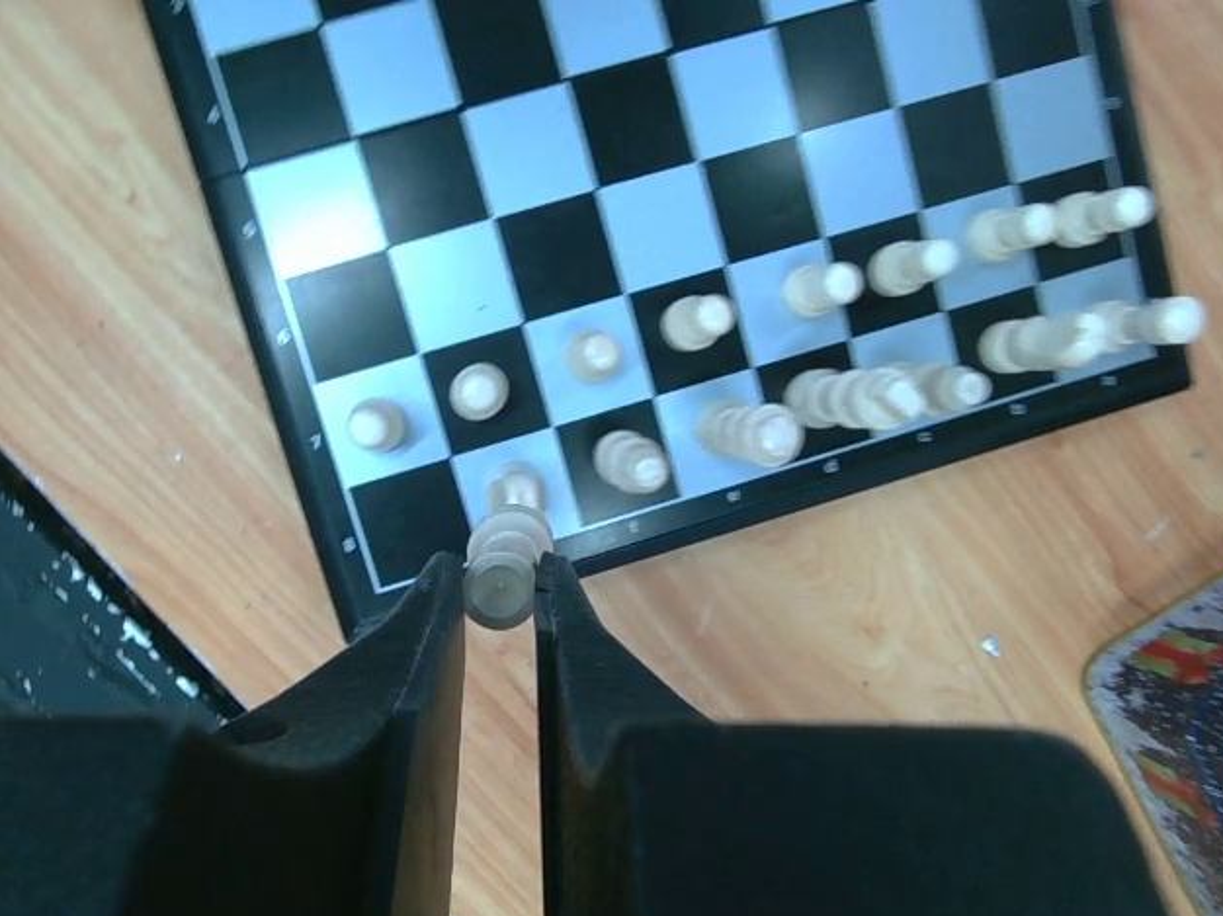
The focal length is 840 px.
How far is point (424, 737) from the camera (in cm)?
8.3
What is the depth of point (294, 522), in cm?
26.2
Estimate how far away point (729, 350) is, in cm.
25.2
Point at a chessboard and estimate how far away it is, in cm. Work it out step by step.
Location: (506, 174)
Endpoints: (245, 318), (1127, 92)
Apparent span = sqrt((1127 - 245)^2 + (318 - 92)^2) = 910 px
True span ≈ 27.6 cm
Distance = focal length * true span / apparent span = 840 * 27.6 / 910 = 25.5 cm
